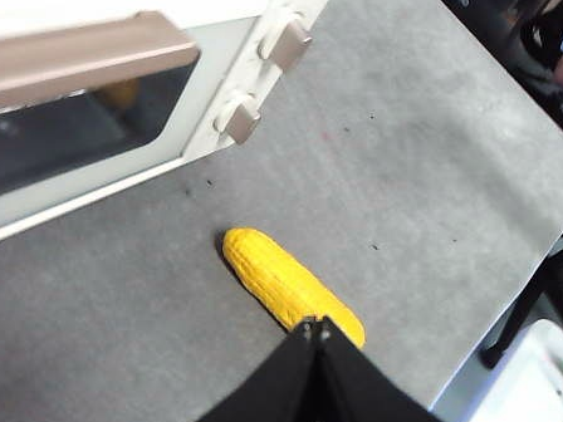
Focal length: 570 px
Tell me whether the point at column 180, row 78 is closer to the camera than the point at column 226, row 256.
A) Yes
B) No
=> A
What's the distance from my viewpoint to the point at column 48, row 9?
A) 48 centimetres
B) 22 centimetres
=> B
depth check: the point at column 386, row 224 vs the point at column 11, row 142, which is farther
A) the point at column 386, row 224
B) the point at column 11, row 142
=> A
Camera distance of the point at column 67, row 200?
A) 172 centimetres
B) 37 centimetres
C) 80 centimetres
=> B
Is the point at column 430, row 25 more than 40 centimetres from where the picture was taken?
A) No
B) Yes
=> B
